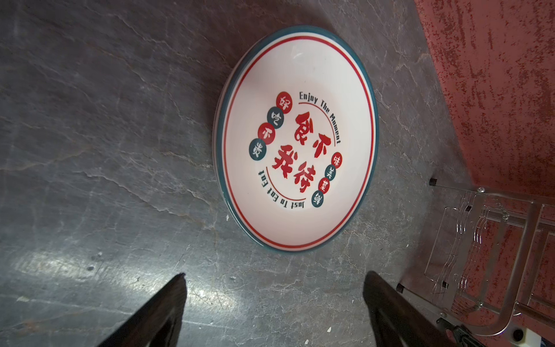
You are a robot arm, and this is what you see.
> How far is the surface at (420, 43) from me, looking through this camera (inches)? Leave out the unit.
12.9
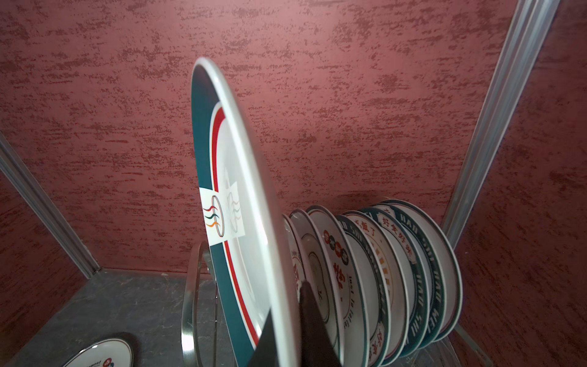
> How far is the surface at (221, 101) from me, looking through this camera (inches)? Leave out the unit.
3.2
